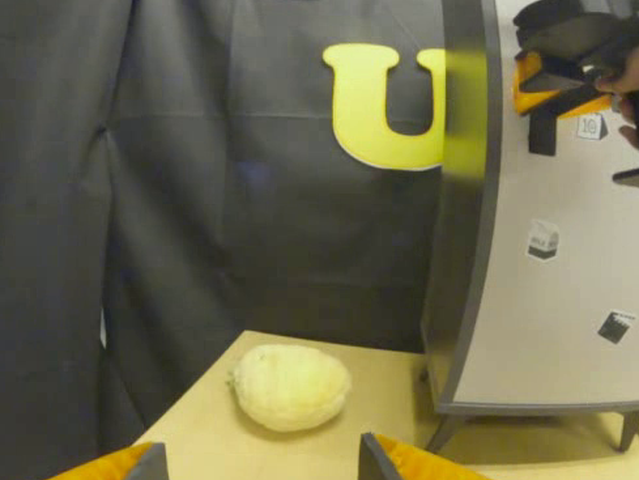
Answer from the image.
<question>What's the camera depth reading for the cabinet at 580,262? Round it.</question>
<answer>44 cm</answer>
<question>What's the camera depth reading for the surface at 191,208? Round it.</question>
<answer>93 cm</answer>
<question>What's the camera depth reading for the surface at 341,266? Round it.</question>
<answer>91 cm</answer>
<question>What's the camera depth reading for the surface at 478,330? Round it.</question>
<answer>47 cm</answer>
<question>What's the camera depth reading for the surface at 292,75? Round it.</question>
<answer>87 cm</answer>
